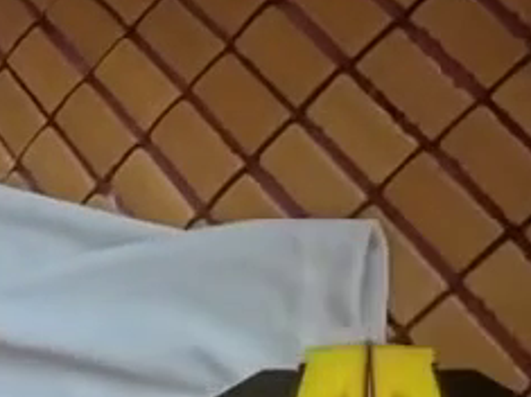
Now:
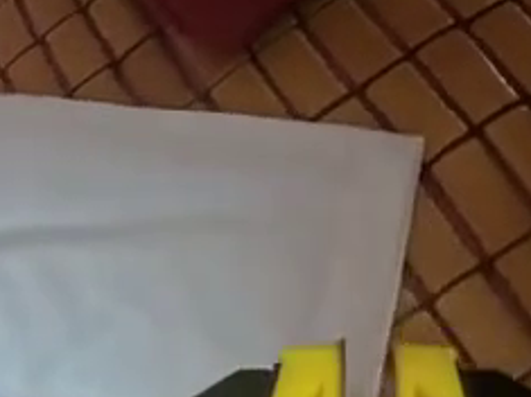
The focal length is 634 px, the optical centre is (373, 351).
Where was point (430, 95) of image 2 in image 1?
out of view
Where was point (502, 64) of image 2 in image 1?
out of view
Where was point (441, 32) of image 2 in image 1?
out of view
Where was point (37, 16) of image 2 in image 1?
out of view
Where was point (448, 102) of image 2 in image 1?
out of view
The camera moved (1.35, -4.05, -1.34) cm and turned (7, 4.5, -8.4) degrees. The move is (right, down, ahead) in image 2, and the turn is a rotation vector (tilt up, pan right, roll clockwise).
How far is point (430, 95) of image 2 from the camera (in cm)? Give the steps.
Match in image 1: out of view, so can't triangulate
Depth ≈ 24.6 cm
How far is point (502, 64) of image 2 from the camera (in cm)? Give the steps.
Match in image 1: out of view, so can't triangulate
Depth ≈ 24.3 cm
